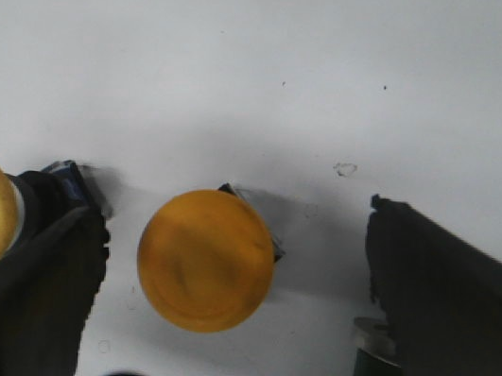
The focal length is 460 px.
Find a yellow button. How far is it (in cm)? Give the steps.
Location: (206, 253)
Edges: (206, 190), (206, 332)
Apparent span = 332 − 190 = 142 px
True span ≈ 3.5 cm
Depth = focal length × true span ÷ apparent span = 460 × 3.5 ÷ 142 = 11.3 cm
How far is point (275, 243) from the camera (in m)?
0.19
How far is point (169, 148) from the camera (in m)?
0.20
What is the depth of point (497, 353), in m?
0.07
